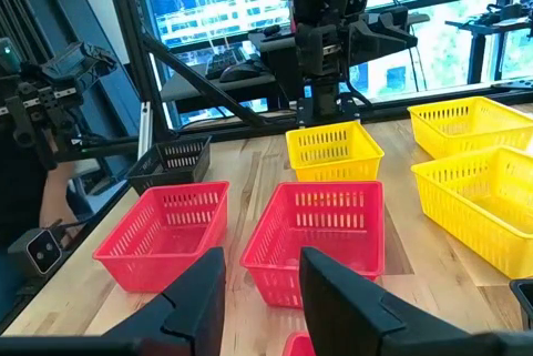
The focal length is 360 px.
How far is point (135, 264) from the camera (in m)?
0.357
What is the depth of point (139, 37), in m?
0.712
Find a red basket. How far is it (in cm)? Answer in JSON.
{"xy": [172, 227], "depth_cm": 49.3}
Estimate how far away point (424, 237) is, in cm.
37.2
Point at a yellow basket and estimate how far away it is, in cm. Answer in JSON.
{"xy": [499, 197], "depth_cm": 40.8}
